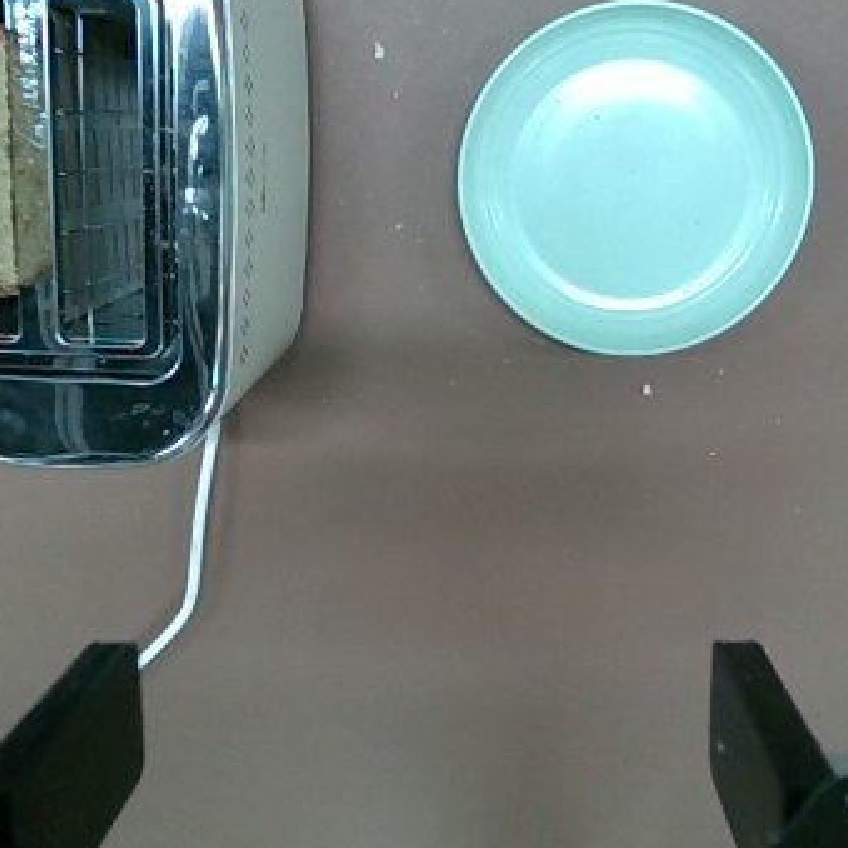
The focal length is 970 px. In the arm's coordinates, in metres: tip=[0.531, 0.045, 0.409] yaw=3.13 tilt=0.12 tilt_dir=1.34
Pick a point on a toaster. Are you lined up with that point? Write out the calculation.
Toaster: at (151, 21)
Going straight down, the gripper lands at: (490, 262)
Gap right in the image ≈ -0.125 m
Gap up in the image ≈ 0.126 m
Image right, in the arm's axes = (cos(yaw), sin(yaw)) = (cos(3.13), sin(3.13)) = (-1.000, 0.012)
Image up, in the arm's axes = (-sin(yaw), cos(yaw)) = (-0.012, -1.000)
Move = gap right × image right + gap up × image up = -0.125 × (-1.000, 0.012) + 0.126 × (-0.012, -1.000) = (0.123, -0.128) m
Goal = tip + move = (0.531, 0.045) + (0.123, -0.128) = (0.654, -0.083) m
Distance to move = √(0.123² + (-0.128)²) = 0.178 m
Lined up (within 0.02 m)? 0.178 ≥ 0.02, so no
